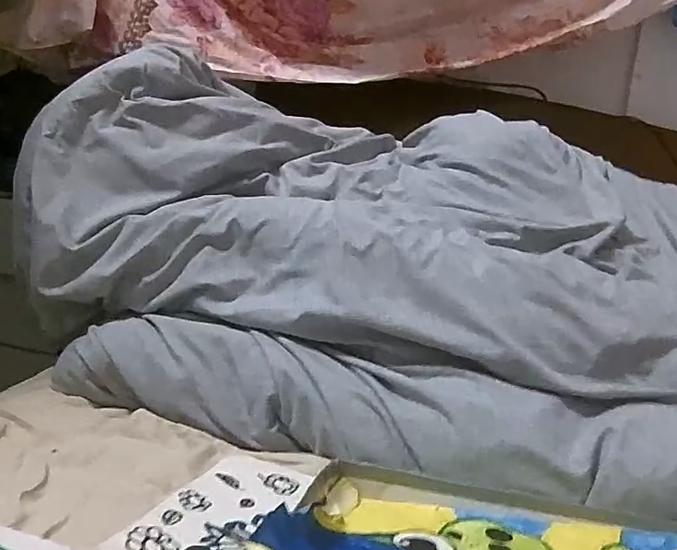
Looking at this photo, is pixel 415,202 farther from the camera than pixel 657,60? (yes/no) no
In three-dimensional space, how far apart are pixel 334,511 and the bunched grey duvet at 438,324? 21.5 cm
